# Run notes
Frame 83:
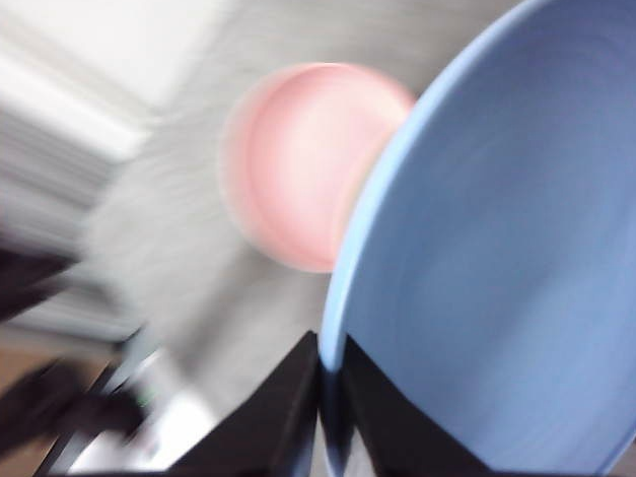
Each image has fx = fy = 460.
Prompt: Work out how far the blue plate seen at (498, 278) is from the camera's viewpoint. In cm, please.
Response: 16.3 cm

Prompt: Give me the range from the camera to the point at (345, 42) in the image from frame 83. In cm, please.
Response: 61.4 cm

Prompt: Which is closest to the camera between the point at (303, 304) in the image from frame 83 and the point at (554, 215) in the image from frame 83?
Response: the point at (554, 215) in the image from frame 83

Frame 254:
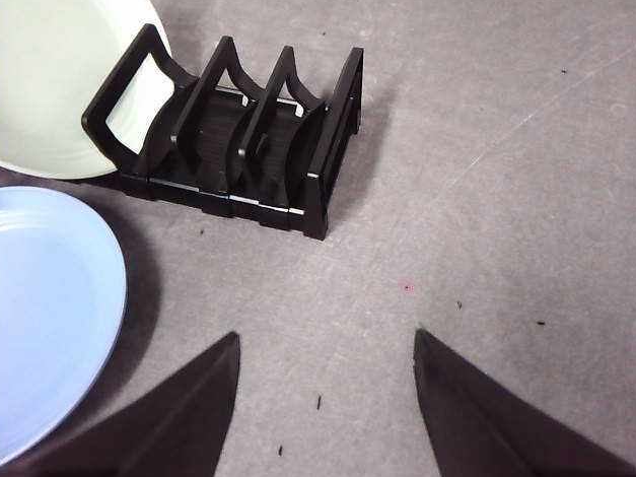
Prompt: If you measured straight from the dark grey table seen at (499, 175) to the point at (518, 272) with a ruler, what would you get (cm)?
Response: 8.4 cm

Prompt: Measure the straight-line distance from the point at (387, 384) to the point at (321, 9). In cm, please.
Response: 37.4 cm

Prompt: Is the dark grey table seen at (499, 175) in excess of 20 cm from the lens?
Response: yes

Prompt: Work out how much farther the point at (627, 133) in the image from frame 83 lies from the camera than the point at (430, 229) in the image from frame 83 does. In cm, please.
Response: 2.1 cm

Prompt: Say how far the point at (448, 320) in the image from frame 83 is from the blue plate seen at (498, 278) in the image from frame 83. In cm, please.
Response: 2.5 cm

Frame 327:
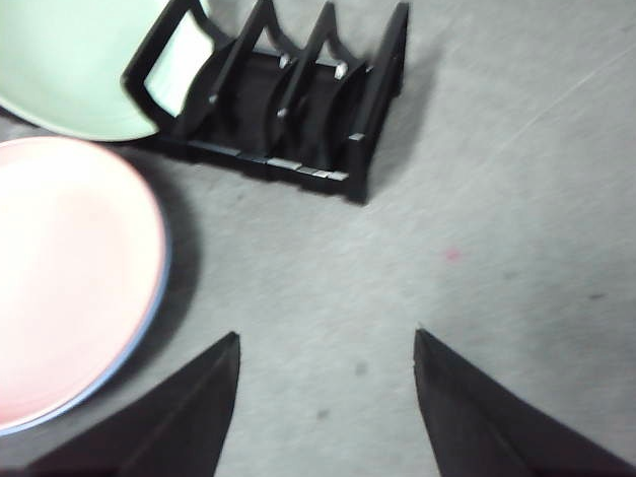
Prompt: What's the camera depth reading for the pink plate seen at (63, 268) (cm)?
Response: 32.8 cm

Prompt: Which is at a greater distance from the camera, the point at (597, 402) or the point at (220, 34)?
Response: the point at (220, 34)

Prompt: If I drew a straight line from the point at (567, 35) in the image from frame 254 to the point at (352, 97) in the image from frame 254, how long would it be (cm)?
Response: 24.4 cm

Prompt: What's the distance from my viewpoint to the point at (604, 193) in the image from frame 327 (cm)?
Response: 31.5 cm

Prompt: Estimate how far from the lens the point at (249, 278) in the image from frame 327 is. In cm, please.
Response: 31.6 cm

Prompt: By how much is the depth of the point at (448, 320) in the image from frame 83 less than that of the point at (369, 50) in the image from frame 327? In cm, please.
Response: 23.8 cm

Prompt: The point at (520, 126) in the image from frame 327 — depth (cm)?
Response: 34.5 cm

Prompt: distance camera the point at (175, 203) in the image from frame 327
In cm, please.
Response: 34.8 cm

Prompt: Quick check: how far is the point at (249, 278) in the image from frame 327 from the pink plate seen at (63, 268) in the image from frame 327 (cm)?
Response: 13.3 cm

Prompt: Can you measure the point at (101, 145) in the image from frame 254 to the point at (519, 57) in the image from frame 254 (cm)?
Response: 36.7 cm

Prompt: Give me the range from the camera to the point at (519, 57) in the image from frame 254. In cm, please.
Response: 42.2 cm

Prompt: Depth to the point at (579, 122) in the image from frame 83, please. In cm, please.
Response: 15.2 cm

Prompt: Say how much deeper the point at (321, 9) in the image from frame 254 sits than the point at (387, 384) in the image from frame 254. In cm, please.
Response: 17.8 cm

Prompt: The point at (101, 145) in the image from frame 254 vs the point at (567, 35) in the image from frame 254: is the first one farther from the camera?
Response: no

